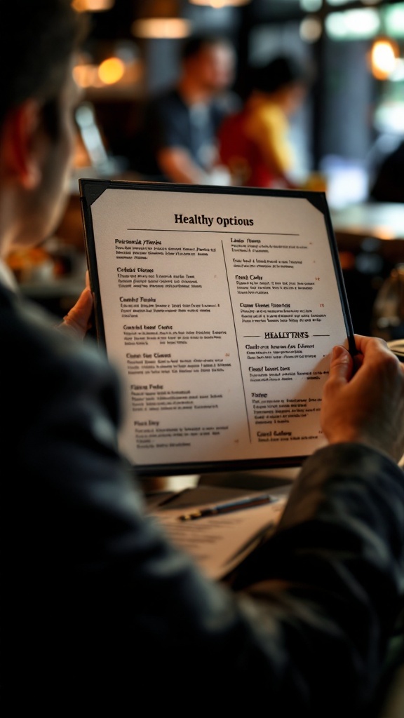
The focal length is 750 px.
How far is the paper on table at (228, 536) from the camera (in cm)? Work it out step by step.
Edges: (157, 520), (286, 502)
True span ≈ 14.2 cm
Apparent span = √((286 − 157)² + (520 − 502)²) = 130 px
Distance from the camera = focal length × true span / apparent span = 750 × 14.2 / 130 = 81.9 cm
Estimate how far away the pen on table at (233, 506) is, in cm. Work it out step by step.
Edges: (178, 519), (275, 498)
True span ≈ 11.9 cm
Apparent span = √((275 − 178)² + (519 − 498)²) = 99 px
Distance from the camera = focal length × true span / apparent span = 750 × 11.9 / 99 = 90.2 cm
